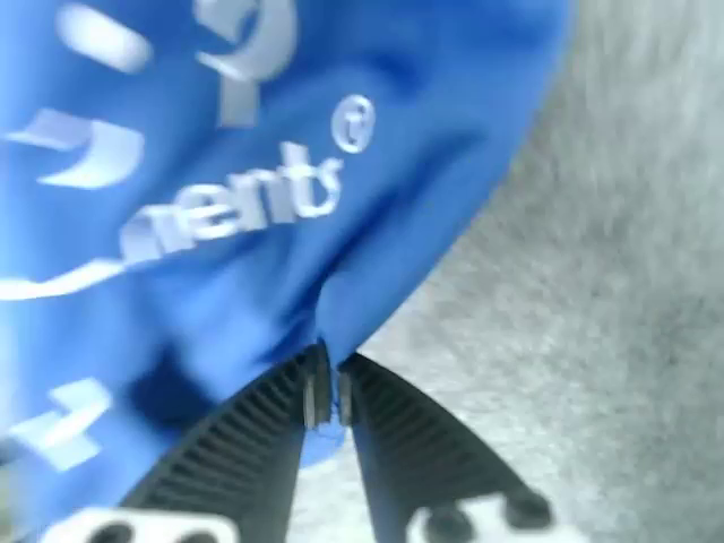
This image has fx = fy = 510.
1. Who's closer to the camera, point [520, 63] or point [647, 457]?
point [520, 63]
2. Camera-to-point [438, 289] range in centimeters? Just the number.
15.9
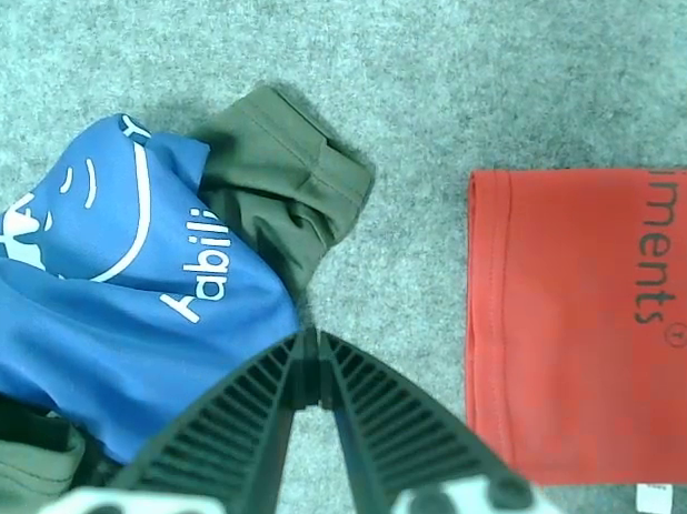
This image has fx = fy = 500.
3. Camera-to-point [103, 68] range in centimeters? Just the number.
25.9
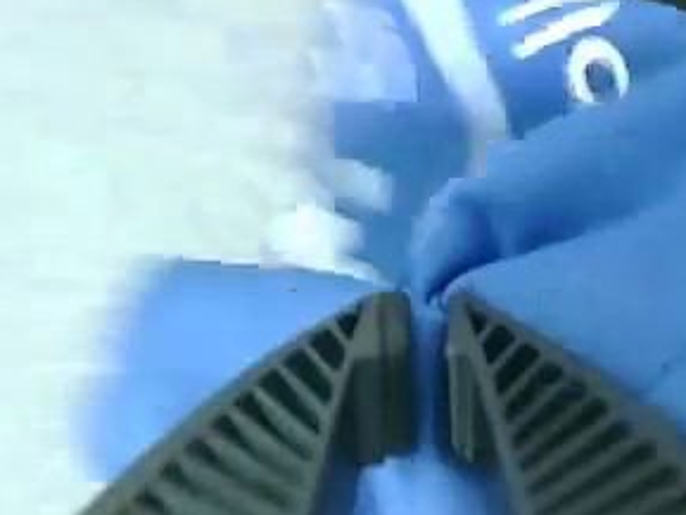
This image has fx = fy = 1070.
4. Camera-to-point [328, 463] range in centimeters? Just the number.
10.7
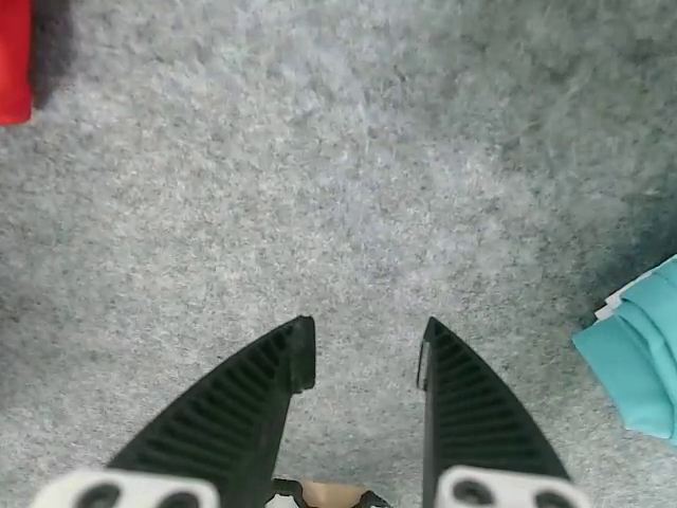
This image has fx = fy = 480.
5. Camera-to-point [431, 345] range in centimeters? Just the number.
12.1
